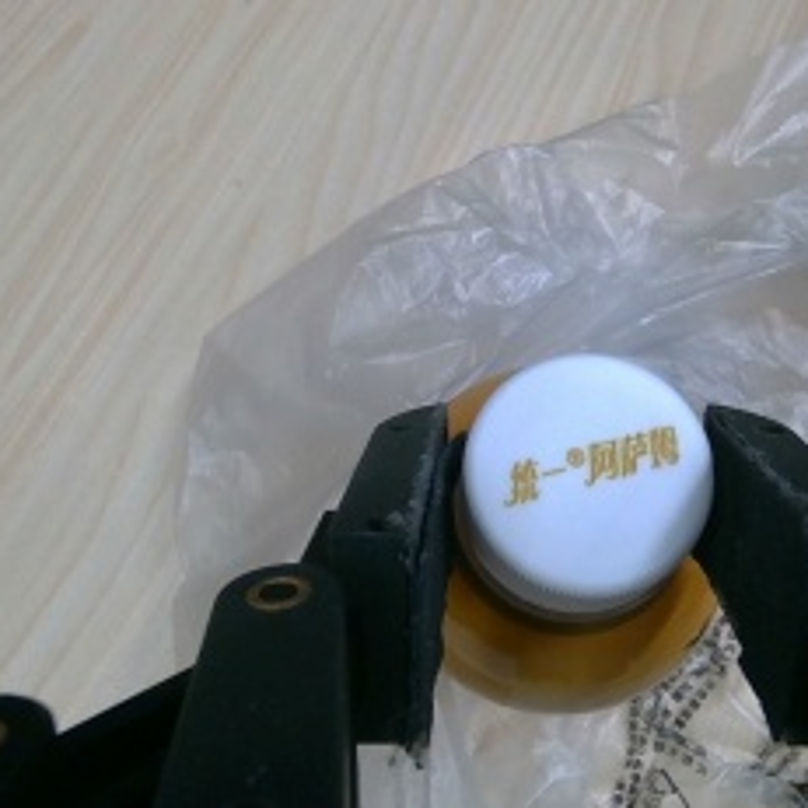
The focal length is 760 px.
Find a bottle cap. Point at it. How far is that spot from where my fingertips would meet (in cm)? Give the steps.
Where the fingertips would meet: at (575, 470), depth ≈ 11.4 cm
Bottle cap: at (585, 480), depth ≈ 9.1 cm
Ahead = object depth - fingertip depth = 9.1 - 11.4 = -2.3 cm
Right of the fingertips ≈ -0.1 cm
Down from the fingertips ≈ 0.0 cm
Distance = sqrt(ahead^2 + right^2 + down^2) = sqrt((-2.3)^2 + (-0.1)^2 + 0.0^2) = 2.3 cm
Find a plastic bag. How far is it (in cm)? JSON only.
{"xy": [676, 239], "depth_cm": 23.9}
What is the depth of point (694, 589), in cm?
11.0
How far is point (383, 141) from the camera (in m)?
0.299
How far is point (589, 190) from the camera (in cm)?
23.8
